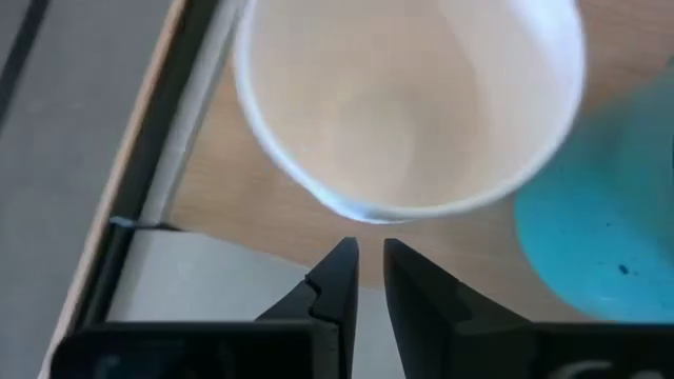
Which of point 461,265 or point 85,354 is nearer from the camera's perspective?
point 85,354

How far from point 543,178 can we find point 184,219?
19.3 cm

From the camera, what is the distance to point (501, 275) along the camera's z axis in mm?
189

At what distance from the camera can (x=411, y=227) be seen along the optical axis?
0.609 ft

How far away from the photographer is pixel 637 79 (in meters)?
0.192

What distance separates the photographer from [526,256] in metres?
0.188

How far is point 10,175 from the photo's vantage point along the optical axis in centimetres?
117.4

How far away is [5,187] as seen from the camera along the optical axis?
116.6 cm

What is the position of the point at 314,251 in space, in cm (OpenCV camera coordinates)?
(-1.3, 2.9, 16.9)

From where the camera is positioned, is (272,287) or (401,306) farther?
(272,287)

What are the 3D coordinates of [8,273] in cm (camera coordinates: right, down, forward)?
(-108.7, 26.5, 111.0)

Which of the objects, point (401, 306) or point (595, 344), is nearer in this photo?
point (595, 344)

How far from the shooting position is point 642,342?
35 mm

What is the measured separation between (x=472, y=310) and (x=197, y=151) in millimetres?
162

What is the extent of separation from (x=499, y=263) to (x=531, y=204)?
37mm

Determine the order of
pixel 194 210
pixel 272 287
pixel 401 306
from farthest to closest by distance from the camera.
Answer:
1. pixel 272 287
2. pixel 194 210
3. pixel 401 306

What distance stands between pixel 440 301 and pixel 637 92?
0.208 meters

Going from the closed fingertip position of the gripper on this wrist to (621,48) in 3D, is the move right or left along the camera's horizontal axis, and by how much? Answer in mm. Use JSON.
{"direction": "right", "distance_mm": 154}

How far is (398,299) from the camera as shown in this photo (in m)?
0.086

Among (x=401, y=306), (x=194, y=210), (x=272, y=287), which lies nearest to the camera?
(x=401, y=306)

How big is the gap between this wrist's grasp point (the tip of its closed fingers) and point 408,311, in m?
0.032

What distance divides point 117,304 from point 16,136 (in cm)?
129.1

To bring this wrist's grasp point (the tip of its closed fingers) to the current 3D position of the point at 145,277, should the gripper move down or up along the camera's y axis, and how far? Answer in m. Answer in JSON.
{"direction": "down", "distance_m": 0.070}

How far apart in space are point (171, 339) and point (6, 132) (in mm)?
1668

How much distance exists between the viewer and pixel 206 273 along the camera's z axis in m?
0.357

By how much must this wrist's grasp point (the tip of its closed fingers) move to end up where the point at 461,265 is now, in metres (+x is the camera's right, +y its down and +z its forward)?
(0.057, 0.021, 0.078)

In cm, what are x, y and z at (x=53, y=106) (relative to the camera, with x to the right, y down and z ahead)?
(-103.7, -31.0, 122.0)
